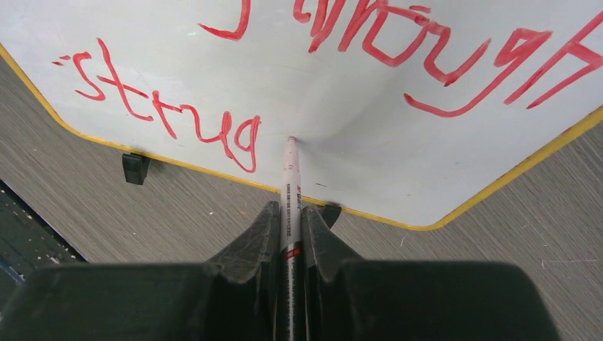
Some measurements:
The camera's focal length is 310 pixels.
<question>Along the viewing direction, how far away is point 594,155? In cm, please. A rough figure will do.</question>
<answer>25</answer>
<question>Along the viewing direction, how far away is point 493,208? In cm, please. A rough figure will do.</question>
<answer>26</answer>
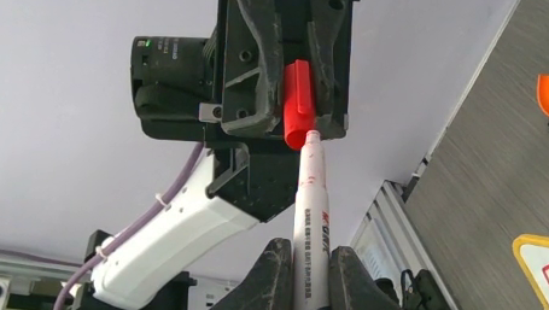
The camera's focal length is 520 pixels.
<question>Along the viewing direction, how far away is point 165,274? In cm, please. A rough figure will do.</question>
<answer>48</answer>
<question>Along the viewing direction, how far away is point 395,285? In cm, please. A rough figure will do.</question>
<answer>80</answer>
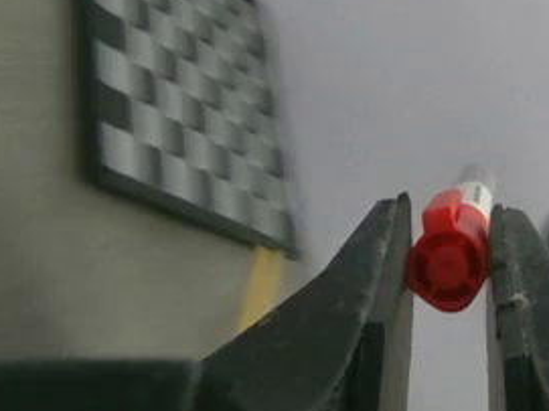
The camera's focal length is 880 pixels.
<question>Along the viewing direction, how far away is point 345,213? In cm, please. A rough figure will do.</question>
<answer>101</answer>
<question>Along the viewing direction, how far away is point 27,77? In cm, please. A rough figure will do.</question>
<answer>65</answer>
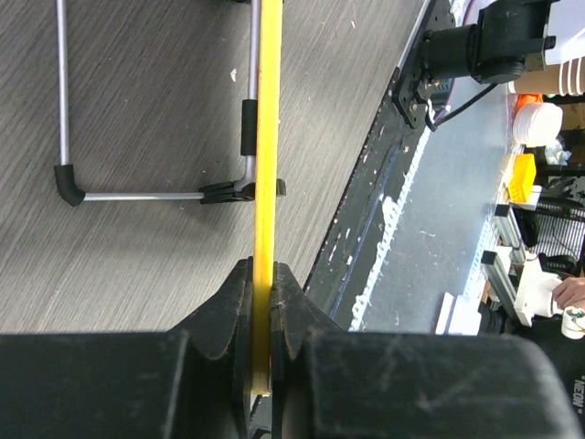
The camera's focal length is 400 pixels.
<question>Along the viewing direction, how far away is point 428,255? In cm, please. A rough figure will do.</question>
<answer>65</answer>
<question>Along the viewing direction, how far away is point 223,27? In cm, please. A rough figure will do.</question>
<answer>31</answer>
